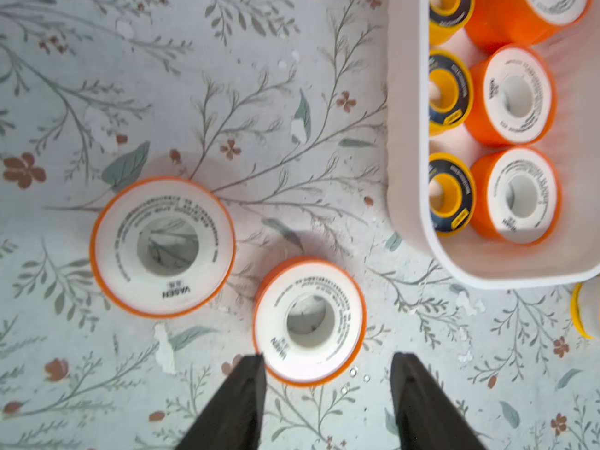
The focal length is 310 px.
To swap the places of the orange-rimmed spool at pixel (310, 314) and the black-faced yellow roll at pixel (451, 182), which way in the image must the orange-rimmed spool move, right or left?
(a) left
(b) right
(b) right
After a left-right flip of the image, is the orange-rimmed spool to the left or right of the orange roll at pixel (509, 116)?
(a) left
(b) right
(b) right
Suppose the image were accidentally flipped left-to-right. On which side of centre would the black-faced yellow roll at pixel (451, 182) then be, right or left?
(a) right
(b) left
(b) left
